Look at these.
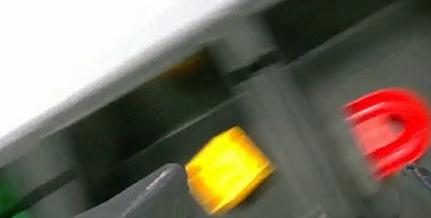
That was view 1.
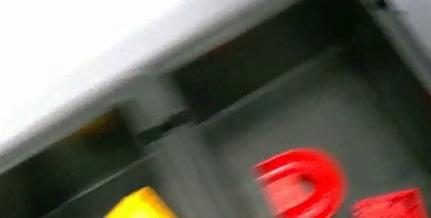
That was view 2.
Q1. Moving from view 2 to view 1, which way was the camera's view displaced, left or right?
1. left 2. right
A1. 1.

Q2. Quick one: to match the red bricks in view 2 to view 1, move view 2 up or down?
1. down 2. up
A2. 2.

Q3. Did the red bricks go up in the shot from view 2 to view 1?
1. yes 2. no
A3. 1.

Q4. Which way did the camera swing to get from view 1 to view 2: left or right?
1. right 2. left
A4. 1.

